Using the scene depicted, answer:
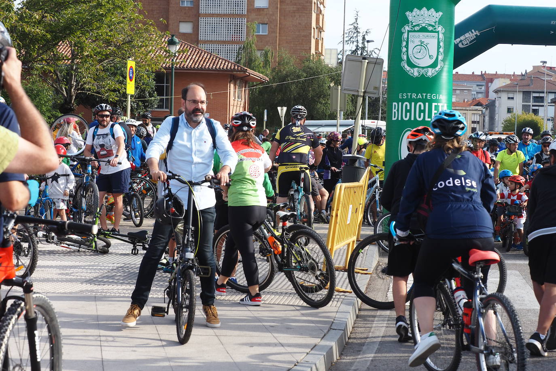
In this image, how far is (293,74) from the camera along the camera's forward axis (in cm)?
6150

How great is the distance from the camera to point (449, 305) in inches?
177

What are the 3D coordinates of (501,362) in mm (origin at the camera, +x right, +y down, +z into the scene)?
(1360, 1073, 3963)

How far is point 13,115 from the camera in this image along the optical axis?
8.68 feet

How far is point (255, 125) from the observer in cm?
658

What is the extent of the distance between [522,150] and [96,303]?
13052 mm

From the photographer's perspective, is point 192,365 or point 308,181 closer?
point 192,365

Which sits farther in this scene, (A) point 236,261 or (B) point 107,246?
(B) point 107,246

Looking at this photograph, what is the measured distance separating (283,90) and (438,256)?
188ft

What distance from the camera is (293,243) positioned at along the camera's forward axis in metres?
6.74

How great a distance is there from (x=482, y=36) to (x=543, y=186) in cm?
819

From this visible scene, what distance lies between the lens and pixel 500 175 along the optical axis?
12.5 metres

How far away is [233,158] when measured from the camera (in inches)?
217

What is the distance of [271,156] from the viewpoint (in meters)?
10.1

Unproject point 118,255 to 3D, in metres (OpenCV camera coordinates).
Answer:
(-2.27, 0.99, 9.29)

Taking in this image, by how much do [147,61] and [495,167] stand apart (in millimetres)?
18242

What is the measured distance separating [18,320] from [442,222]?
2.70m

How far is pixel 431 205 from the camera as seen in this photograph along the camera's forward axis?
15.2ft

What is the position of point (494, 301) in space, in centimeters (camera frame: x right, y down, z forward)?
(134, 72, 404)

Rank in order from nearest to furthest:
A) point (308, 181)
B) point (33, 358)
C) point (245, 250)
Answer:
1. point (33, 358)
2. point (245, 250)
3. point (308, 181)

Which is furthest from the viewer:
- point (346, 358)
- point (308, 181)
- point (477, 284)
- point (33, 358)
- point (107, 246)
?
point (308, 181)

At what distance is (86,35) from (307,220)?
1581cm
